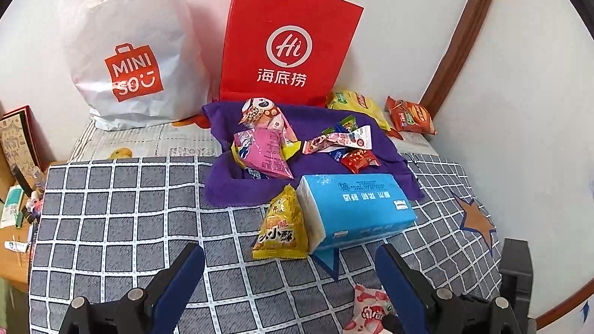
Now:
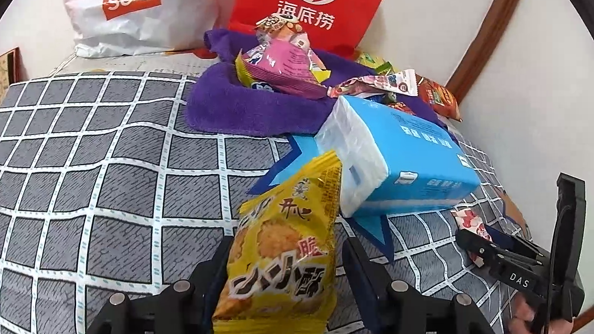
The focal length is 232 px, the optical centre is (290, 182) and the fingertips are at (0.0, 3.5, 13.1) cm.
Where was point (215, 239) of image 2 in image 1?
[236, 274]
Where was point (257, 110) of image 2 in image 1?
[250, 192]
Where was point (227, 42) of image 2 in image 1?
[222, 119]
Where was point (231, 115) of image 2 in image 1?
[235, 196]
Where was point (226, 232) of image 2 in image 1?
[242, 270]
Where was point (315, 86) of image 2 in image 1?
[285, 172]
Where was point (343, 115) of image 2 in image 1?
[304, 190]
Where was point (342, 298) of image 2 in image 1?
[305, 301]
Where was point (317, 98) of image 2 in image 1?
[288, 178]
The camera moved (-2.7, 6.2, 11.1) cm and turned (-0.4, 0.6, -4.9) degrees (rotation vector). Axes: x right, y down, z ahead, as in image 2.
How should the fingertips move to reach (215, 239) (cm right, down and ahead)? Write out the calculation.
Match in image 1: (236, 274)
Lens distortion: too large to triangulate
Depth by eye ≈ 12.1 cm
Right of the camera ≈ -4.2 cm
Down from the camera ≈ 3.2 cm
From the fingertips = (right, down, depth) - fingertips = (-4.2, 3.2, 12.1) - (0.0, 3.5, 13.1) = (-4.2, -0.3, -1.0) cm
Between the fingers? maybe
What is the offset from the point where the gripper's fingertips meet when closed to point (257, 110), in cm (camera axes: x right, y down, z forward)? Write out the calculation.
Match in image 1: (250, 192)
Lens distortion: small
Without the rotation = (250, 192) rotated by (0.4, -0.6, 4.9) degrees = (247, 187)
Disparity in y = 187 - 110 = 77 px
Pixels from centre = 187 - 182 = 5 px
Depth = (focal length · move down - pixels from centre · move ahead) / disparity = (232 · 6.2 - 5 · 11.1) / 77 = (1438.4 - 55.5) / 77 = 1382.9 / 77 = 18.0 cm
Right of the camera ≈ -2.7 cm
Down from the camera ≈ -5.8 cm
From the fingertips = (right, down, depth) - fingertips = (-2.7, -5.8, 18.0) - (0.0, 3.5, 13.1) = (-2.7, -9.3, 4.9) cm
Between the fingers? no
